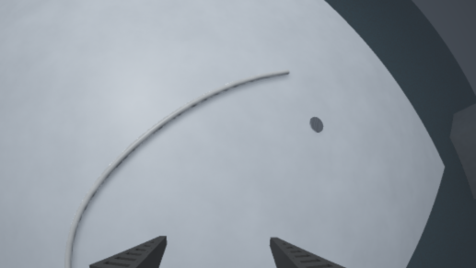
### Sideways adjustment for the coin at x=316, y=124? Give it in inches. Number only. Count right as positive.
4.6

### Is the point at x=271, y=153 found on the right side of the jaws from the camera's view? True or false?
true

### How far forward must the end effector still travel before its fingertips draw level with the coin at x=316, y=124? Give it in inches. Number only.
5.1

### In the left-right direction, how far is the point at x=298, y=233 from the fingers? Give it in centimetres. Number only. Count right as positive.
8.3

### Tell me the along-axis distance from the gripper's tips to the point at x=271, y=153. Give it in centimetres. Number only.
10.6

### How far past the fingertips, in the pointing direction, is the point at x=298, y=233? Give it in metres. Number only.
0.084

